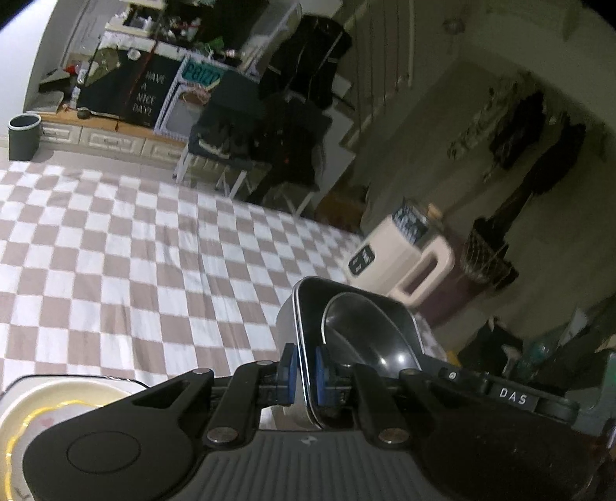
The depth at the spot at pixel (237, 162) is 5.3 feet.
Of the spot at pixel (356, 167) and the spot at pixel (64, 289), the lower depth value goes to the spot at pixel (64, 289).
The spot at pixel (157, 149) has a depth from the camera of 5.8 feet.
The z-distance from the camera to the spot at pixel (383, 161) is 9.3 feet.
Behind the spot at pixel (244, 390), at a greater camera distance, sits the spot at pixel (411, 138), by 8.3 feet.
The actual distance between the spot at pixel (157, 149) and the spot at pixel (411, 138) is close to 7.4 feet.
distance from the spot at pixel (64, 289) to the spot at pixel (237, 162) is roughly 4.8 feet
